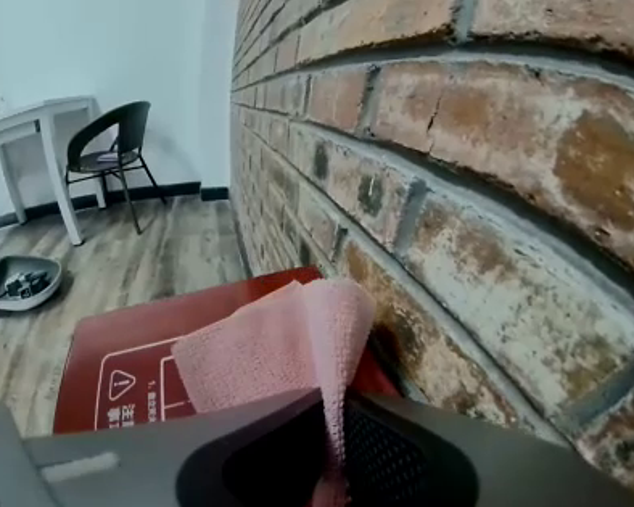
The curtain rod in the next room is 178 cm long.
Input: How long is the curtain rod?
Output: 178 cm
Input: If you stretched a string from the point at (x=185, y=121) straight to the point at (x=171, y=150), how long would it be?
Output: Estimated: 223 millimetres.
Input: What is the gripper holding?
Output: The gripper is holding a pink cloth.
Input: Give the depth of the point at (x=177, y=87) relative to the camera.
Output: Estimated at 1277 millimetres.
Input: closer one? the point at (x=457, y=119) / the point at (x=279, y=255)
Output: The point at (x=457, y=119) is nearer.
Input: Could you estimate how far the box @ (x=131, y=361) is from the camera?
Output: It's 117 millimetres away.
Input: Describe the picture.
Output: A gripper holds a pink cloth over a red surface with white markings beside a brick wall, with a dark chair, a white table and a tray on the wood-look floor behind.
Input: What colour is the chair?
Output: The chair is black.
